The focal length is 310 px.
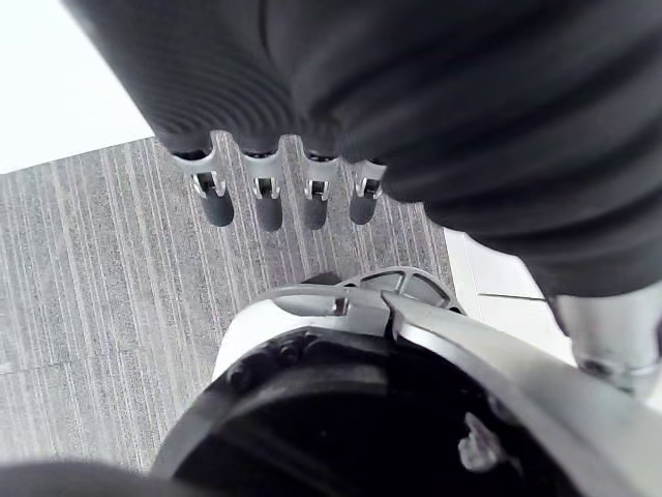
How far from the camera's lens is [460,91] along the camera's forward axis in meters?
0.053

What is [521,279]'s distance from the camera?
359 mm

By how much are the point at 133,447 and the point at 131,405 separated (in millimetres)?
78

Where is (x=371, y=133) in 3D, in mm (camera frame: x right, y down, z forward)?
(7, -27, 68)

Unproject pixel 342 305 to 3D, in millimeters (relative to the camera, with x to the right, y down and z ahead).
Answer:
(1, 14, 89)

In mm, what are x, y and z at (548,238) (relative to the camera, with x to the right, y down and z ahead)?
(45, -4, 67)

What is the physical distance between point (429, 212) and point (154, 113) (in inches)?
3.09

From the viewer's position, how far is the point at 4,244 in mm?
568

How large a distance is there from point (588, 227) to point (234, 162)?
0.600 meters

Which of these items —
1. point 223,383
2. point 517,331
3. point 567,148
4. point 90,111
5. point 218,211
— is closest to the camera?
point 567,148

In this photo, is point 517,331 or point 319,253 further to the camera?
point 319,253

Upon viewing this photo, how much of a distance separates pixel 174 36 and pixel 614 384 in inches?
5.32

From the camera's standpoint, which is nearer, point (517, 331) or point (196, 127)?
point (196, 127)

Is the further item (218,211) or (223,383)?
(218,211)

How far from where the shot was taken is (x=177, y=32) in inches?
2.43

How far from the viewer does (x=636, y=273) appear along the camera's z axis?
7.3 cm

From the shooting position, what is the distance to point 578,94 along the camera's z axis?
0.165 ft

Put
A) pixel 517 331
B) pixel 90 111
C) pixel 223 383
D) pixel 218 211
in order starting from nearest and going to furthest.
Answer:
1. pixel 223 383
2. pixel 218 211
3. pixel 517 331
4. pixel 90 111

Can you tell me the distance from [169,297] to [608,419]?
2.052 ft

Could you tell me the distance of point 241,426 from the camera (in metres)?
0.063

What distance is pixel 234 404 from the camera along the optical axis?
0.067 metres

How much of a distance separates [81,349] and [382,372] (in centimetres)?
71.4

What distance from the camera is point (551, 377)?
0.076 meters
